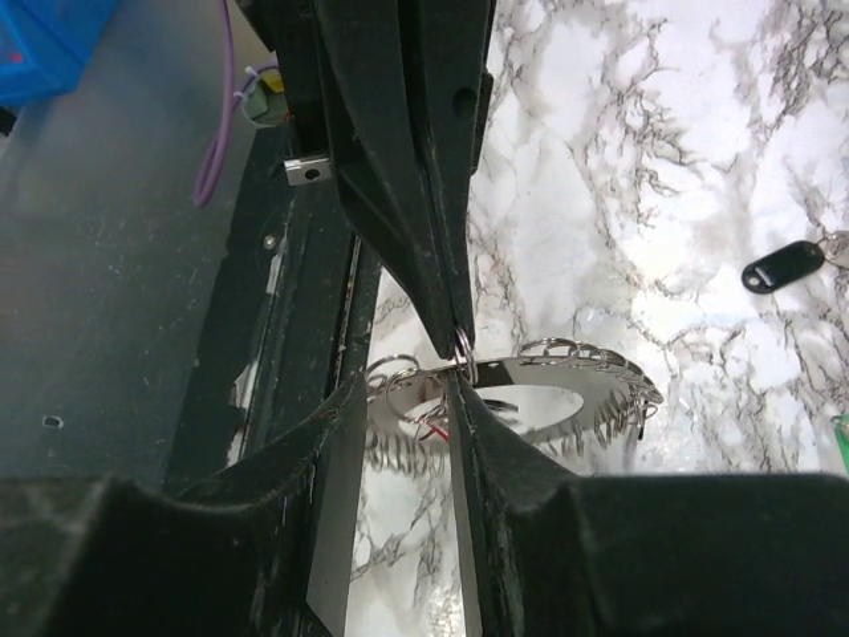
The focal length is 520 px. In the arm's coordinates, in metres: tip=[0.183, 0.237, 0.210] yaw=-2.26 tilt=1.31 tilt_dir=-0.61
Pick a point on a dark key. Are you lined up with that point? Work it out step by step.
Dark key: at (797, 259)
Spot straight below the gripper: (505, 479)
Error right in the image: about 0.192 m
Error up in the image: about 0.121 m
Image right, in the arm's axes = (cos(yaw), sin(yaw)) = (cos(-2.26), sin(-2.26)) = (-0.636, -0.772)
Image up, in the arm's axes = (-sin(yaw), cos(yaw)) = (0.772, -0.636)
Move = error right * image right + error up * image up = 0.192 * (-0.636, -0.772) + 0.121 * (0.772, -0.636) = (-0.029, -0.225) m
New position = tip + move = (0.183, 0.237) + (-0.029, -0.225) = (0.154, 0.012) m
Distance to move = sqrt((-0.029)^2 + (-0.225)^2) = 0.227 m
Lined up (within 0.02 m)? 0.227 >= 0.02, so no
